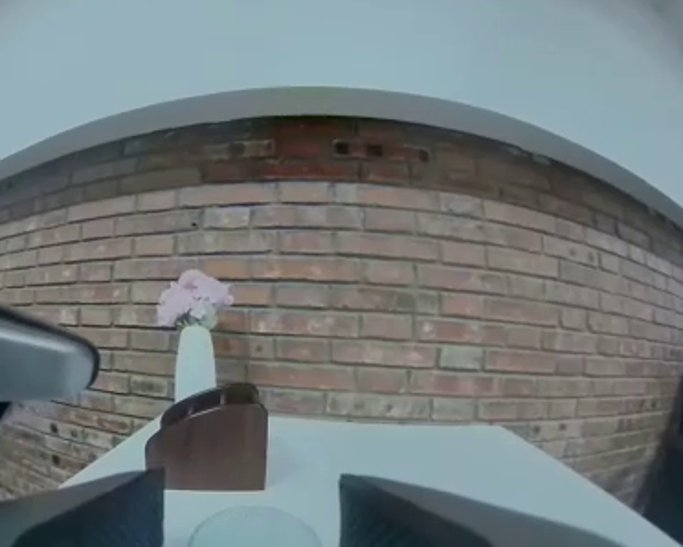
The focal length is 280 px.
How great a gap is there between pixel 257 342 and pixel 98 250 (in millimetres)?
492

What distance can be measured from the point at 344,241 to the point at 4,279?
41.36 inches

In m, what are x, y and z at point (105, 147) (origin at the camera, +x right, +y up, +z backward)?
(-0.613, 0.401, -0.593)

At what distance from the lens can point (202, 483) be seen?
236 mm

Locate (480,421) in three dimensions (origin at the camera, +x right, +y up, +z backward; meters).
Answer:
(0.351, -0.326, -0.606)

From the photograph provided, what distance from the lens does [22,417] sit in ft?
1.35

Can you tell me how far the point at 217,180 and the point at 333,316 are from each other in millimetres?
413

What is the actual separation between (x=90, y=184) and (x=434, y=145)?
2.925 feet

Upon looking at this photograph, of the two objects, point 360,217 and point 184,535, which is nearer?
point 184,535

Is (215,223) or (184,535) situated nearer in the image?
(184,535)

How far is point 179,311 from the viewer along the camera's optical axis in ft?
1.31

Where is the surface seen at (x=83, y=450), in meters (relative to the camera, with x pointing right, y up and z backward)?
(-0.699, -0.471, -0.439)

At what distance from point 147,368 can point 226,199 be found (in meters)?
0.45

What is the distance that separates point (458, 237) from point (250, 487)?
25.48 inches

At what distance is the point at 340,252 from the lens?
62.2 cm

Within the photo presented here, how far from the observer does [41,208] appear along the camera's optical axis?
538mm

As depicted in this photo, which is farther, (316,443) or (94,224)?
(94,224)

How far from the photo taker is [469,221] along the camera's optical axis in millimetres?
679

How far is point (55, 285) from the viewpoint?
0.51 metres

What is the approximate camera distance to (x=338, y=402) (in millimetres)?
566

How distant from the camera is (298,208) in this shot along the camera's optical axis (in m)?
0.63
